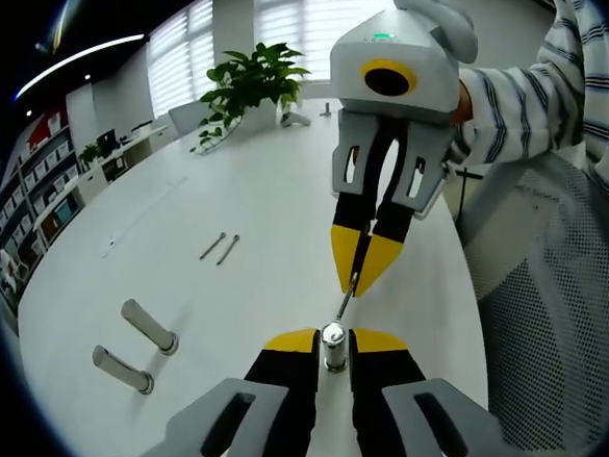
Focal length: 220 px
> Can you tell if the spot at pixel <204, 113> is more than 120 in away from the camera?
No.
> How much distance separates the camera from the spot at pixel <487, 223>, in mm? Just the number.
218
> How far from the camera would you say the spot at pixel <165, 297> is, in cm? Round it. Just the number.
22
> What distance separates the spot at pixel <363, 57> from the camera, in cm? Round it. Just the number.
8
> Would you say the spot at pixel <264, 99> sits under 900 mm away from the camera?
Yes.
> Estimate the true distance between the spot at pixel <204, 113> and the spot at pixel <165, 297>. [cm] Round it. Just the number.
137
